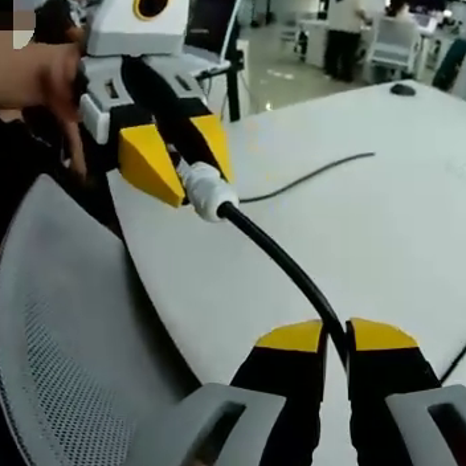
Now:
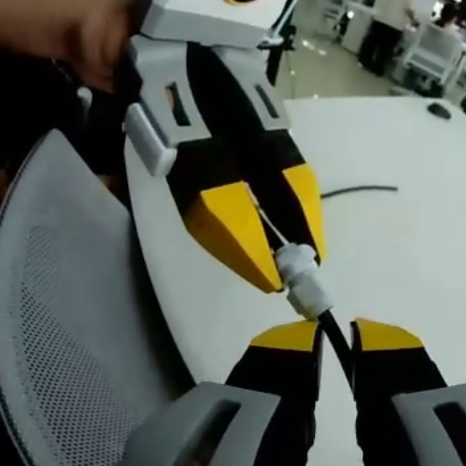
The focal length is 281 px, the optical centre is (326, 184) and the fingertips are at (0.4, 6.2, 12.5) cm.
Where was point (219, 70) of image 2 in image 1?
[141, 73]
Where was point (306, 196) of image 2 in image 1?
[211, 135]
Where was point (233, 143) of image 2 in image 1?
[155, 110]
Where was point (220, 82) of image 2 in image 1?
[143, 80]
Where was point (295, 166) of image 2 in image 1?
[202, 116]
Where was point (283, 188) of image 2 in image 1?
[191, 131]
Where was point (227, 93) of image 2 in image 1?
[149, 86]
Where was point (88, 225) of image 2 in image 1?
[83, 253]
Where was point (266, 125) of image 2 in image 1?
[180, 95]
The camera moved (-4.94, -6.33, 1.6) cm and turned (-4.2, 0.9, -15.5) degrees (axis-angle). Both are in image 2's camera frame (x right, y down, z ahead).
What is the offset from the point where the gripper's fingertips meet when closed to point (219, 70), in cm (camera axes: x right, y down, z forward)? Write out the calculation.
Same point in image 1: (141, 73)
Lens distortion: too large to triangulate
Depth by eye ~ 13.2 cm
Right of the camera ~ -5.7 cm
Down from the camera ~ -6.0 cm
From the fingertips = (right, down, depth) - fingertips = (-5.7, -6.0, 13.2) - (0.4, 6.2, 12.5) = (-6.1, -12.2, 0.7) cm
Between the fingers? no
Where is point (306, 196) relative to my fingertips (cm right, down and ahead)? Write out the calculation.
Same point in image 1: (211, 135)
Lens distortion: small
Without the rotation = (211, 135) rotated by (4.2, -0.9, 15.5) degrees = (224, 83)
Parallax in y = 83 - 196 = -113 px
Pixels from centre = 83 - 184 = -101 px
Depth = (focal length * move down - pixels from centre * move ahead) / parallax = (281 * (-6.33) - (-101) * 1.6) / (-113) = (-1778.73 - (-161.6)) / (-113) = -1617.13 / (-113) = 14.3 cm
Right of the camera = (x - centre x) * depth / focal length = (306 - 326) * 14.3 / 281 = -1.0 cm
Down from the camera = (y - centre y) * depth / focal length = (196 - 184) * 14.3 / 281 = 0.6 cm
From the fingertips = (right, down, depth) - fingertips = (-1.0, 0.6, 14.3) - (0.4, 6.2, 12.5) = (-1.4, -5.6, 1.8) cm
Between the fingers? no
